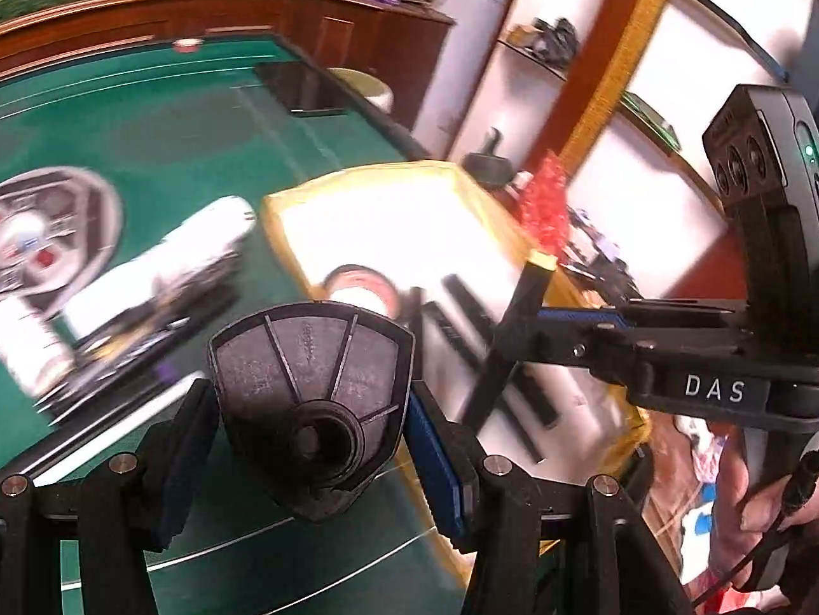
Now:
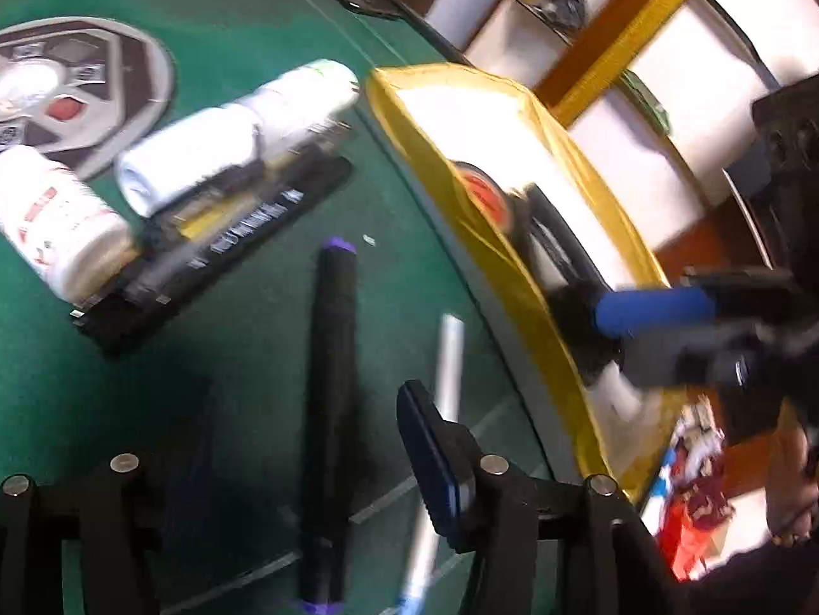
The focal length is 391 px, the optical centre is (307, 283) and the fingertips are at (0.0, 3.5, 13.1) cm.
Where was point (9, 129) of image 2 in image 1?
[9, 274]
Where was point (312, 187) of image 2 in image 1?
[196, 313]
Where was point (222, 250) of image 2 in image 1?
[123, 365]
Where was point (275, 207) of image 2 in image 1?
[164, 332]
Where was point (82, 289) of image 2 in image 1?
[40, 391]
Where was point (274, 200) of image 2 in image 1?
[164, 327]
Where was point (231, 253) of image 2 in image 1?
[131, 367]
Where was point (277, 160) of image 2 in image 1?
[168, 297]
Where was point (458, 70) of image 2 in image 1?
[361, 172]
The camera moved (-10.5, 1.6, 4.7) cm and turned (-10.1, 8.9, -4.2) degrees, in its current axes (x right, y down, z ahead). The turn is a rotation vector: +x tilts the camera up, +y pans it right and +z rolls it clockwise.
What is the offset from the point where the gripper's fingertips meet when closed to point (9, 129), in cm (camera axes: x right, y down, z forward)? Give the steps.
Match in image 1: (9, 274)
Lens distortion: too large to triangulate
Depth by eye ≈ 14.7 cm
Right of the camera ≈ -15.5 cm
Down from the camera ≈ -8.0 cm
From the fingertips = (right, down, depth) − fingertips = (-15.5, -8.0, 14.7) − (0.0, 3.5, 13.1) = (-15.5, -11.5, 1.6) cm
Between the fingers? no
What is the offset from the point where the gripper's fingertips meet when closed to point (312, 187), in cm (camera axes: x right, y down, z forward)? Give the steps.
Match in image 1: (196, 313)
Lens distortion: small
With the camera's turn undone = (196, 313) rotated by (10.1, -8.9, 4.2) degrees = (127, 232)
Shift in x = 127 − 312 = -185 px
Pixels from centre = 127 − 307 = -180 px
Depth = (focal length × move right − pixels from centre × move ahead) ÷ shift = (391 × (-10.5) − (-180) × 4.7) ÷ (-185) = (-4105.5 − (-846)) ÷ (-185) = -3259.5 ÷ (-185) = 17.6 cm
Right of the camera = (x − centre x) × depth ÷ focal length = (312 − 307) × 17.6 ÷ 391 = 0.2 cm
Down from the camera = (y − centre y) × depth ÷ focal length = (187 − 283) × 17.6 ÷ 391 = -4.3 cm
From the fingertips = (right, down, depth) − fingertips = (0.2, -4.3, 17.6) − (0.0, 3.5, 13.1) = (0.2, -7.8, 4.5) cm
Between the fingers? no
